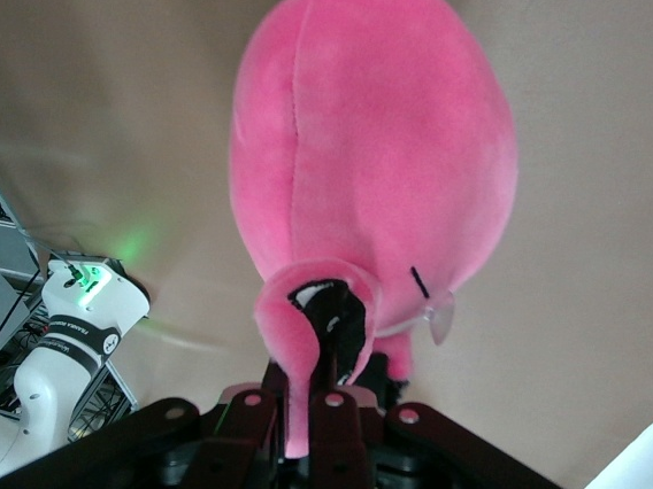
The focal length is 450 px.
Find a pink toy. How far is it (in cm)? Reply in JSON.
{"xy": [373, 170], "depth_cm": 16.8}
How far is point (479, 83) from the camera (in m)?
0.18
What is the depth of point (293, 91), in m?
0.16
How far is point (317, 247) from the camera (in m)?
0.16
